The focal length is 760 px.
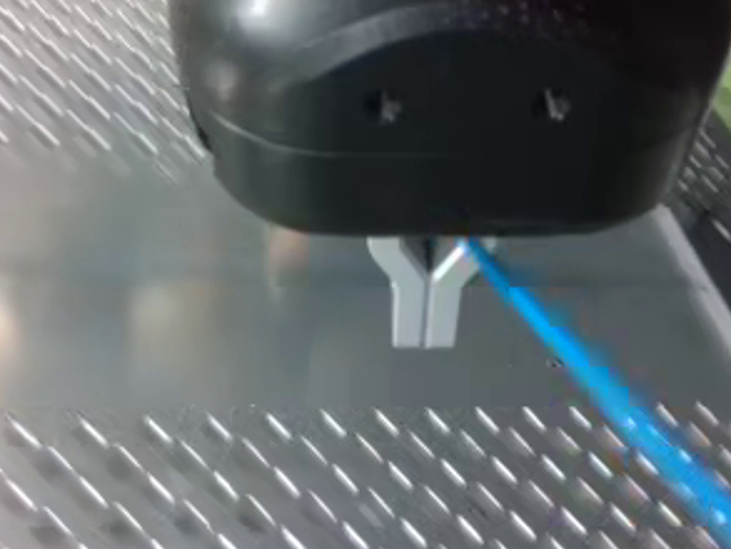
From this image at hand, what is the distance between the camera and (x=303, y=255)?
0.32 m

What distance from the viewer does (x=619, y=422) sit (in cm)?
29.9

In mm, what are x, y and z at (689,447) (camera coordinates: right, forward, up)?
(129, 300, -69)

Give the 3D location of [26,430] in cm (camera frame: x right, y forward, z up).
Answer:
(-10.8, 24.1, -5.0)

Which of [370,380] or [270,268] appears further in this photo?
[270,268]

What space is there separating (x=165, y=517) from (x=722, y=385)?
23.5cm

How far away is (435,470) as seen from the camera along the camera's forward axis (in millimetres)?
266

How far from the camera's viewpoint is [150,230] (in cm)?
30.7

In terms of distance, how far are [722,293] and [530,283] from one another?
9.7cm

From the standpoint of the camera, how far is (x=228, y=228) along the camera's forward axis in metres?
0.32

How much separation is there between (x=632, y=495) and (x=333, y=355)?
12.2 centimetres

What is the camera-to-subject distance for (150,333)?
10.84 inches

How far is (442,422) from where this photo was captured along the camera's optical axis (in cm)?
28.0

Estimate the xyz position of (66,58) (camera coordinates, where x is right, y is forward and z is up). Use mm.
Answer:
(-141, 362, 102)

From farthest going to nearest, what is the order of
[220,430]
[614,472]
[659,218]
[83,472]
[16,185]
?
[659,218] → [16,185] → [614,472] → [220,430] → [83,472]

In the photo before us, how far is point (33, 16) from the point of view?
1.235ft

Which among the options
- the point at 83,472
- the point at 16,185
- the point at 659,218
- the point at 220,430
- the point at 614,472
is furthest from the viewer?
the point at 659,218

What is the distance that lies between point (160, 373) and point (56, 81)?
16.5 cm

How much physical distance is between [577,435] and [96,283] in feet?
0.63

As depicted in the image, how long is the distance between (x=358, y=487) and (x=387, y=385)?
0.145 ft

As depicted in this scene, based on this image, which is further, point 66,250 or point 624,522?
point 66,250

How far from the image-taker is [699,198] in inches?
16.24

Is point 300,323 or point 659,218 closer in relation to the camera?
point 300,323
